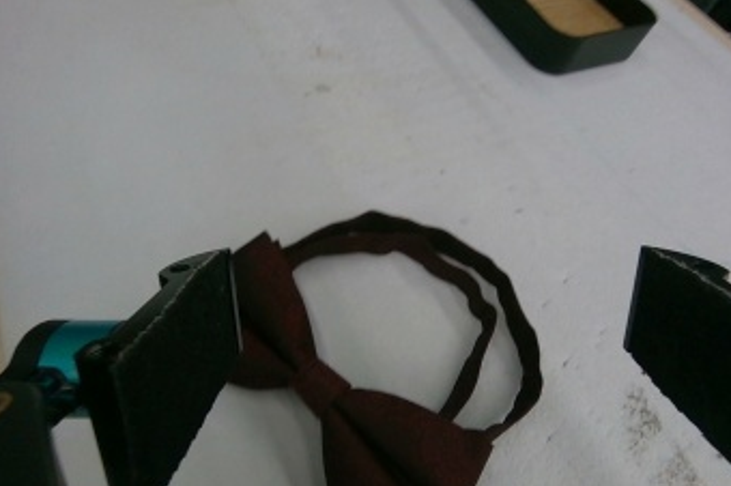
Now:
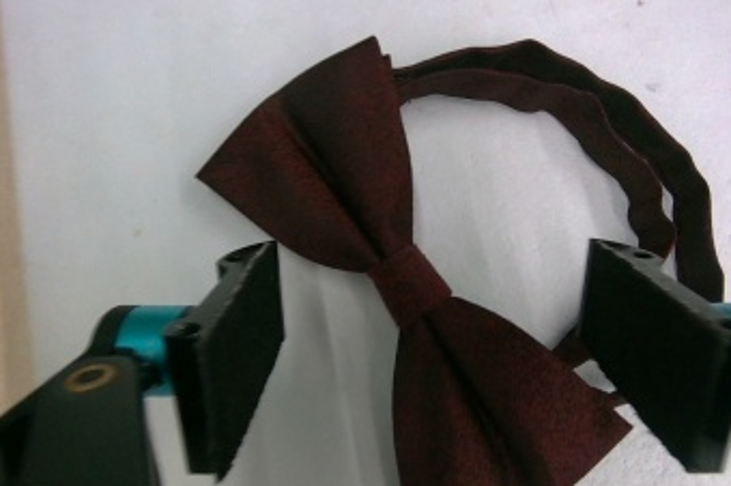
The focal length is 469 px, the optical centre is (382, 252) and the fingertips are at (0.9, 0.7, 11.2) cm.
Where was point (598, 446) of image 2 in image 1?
[475, 466]
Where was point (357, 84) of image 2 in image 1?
[261, 262]
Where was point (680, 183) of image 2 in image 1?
[493, 278]
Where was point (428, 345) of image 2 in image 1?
[339, 424]
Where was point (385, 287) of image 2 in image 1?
[302, 390]
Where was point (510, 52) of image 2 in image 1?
[360, 221]
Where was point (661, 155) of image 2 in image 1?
[476, 263]
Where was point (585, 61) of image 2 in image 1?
[414, 214]
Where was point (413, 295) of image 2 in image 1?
[322, 390]
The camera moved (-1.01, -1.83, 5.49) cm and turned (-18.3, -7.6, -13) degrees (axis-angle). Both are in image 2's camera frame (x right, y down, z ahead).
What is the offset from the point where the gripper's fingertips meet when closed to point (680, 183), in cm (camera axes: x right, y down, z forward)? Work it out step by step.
Match in image 1: (493, 278)
Lens distortion: small
Without the rotation = (493, 278) rotated by (18.3, 7.6, 13) degrees = (573, 158)
Parallax in x = 573 - 680 = -107 px
Pixels from centre = 573 - 382 = 191 px
Depth = (focal length * move right - pixels from centre * move ahead) / parallax = (469 * (-1.01) - 191 * 5.49) / (-107) = (-473.69 - 1048.59) / (-107) = -1522.28 / (-107) = 14.2 cm
Right of the camera = (x - centre x) * depth / focal length = (680 - 382) * 14.2 / 469 = 9.0 cm
Down from the camera = (y - centre y) * depth / focal length = (183 - 252) * 14.2 / 469 = -2.1 cm
Offset = (right, down, depth) - fingertips = (9.0, -2.1, 14.2) - (0.9, 0.7, 11.2) = (8.1, -2.8, 3.0) cm
If I closed now, would that point be between the fingertips? no
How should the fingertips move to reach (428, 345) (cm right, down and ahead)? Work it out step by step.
Match in image 1: (339, 424)
Lens distortion: small
Without the rotation = (339, 424) rotated by (18.3, 7.6, 13) degrees = (383, 261)
Parallax in y = 261 - 345 = -84 px
Pixels from centre = 261 - 252 = 9 px
Depth = (focal length * move down - pixels from centre * move ahead) / parallax = (469 * (-1.83) - 9 * 5.49) / (-84) = (-858.27 - 49.41) / (-84) = -907.68 / (-84) = 10.8 cm
Right of the camera = (x - centre x) * depth / focal length = (428 - 382) * 10.8 / 469 = 1.1 cm
Down from the camera = (y - centre y) * depth / focal length = (345 - 252) * 10.8 / 469 = 2.1 cm
Offset = (right, down, depth) - fingertips = (1.1, 2.1, 10.8) - (0.9, 0.7, 11.2) = (0.2, 1.4, -0.4) cm
If I closed now, would that point be between the fingertips? maybe
